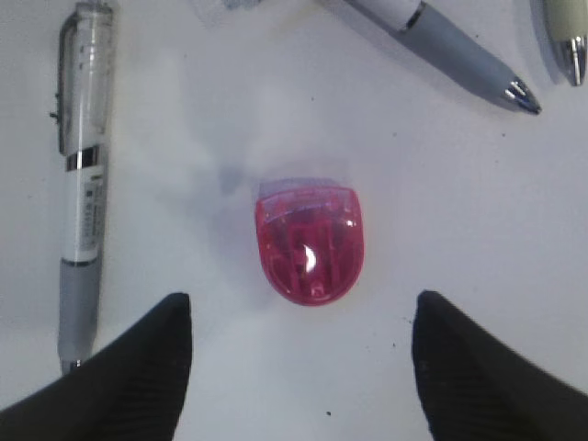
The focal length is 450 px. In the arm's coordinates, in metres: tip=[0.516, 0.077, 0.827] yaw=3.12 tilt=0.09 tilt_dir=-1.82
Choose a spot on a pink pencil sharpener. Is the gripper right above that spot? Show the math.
Pink pencil sharpener: pixel (310, 241)
Where the gripper would land: (299, 269)
Offset right in the picture: about 0.004 m
Offset up in the picture: about 0.010 m
Picture right, in the arm's axes = (cos(yaw), sin(yaw)) = (cos(3.12), sin(3.12)) = (-1.000, 0.022)
Picture up, in the arm's axes = (-sin(yaw), cos(yaw)) = (-0.022, -1.000)
Move = offset right * picture right + offset up * picture up = 0.004 * (-1.000, 0.022) + 0.010 * (-0.022, -1.000) = (-0.004, -0.010) m
Target = tip + move = (0.516, 0.077) + (-0.004, -0.010) = (0.512, 0.067) m
Length of the move = sqrt((-0.004)^2 + (-0.010)^2) = 0.011 m
Lined up (within 0.02 m)? 0.011 < 0.02, so yes
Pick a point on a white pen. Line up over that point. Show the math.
White pen: pixel (84, 184)
Where the gripper would land: (299, 269)
Offset right in the picture: about -0.072 m
Offset up in the picture: about 0.028 m
Picture right, in the arm's axes = (cos(yaw), sin(yaw)) = (cos(3.12), sin(3.12)) = (-1.000, 0.022)
Picture up, in the arm's axes = (-sin(yaw), cos(yaw)) = (-0.022, -1.000)
Move = offset right * picture right + offset up * picture up = -0.072 * (-1.000, 0.022) + 0.028 * (-0.022, -1.000) = (0.071, -0.030) m
Target = tip + move = (0.516, 0.077) + (0.071, -0.030) = (0.587, 0.047) m
Length of the move = sqrt(0.071^2 + (-0.030)^2) = 0.077 m
Already lined up (within 0.02 m)? 0.077 >= 0.02, so no
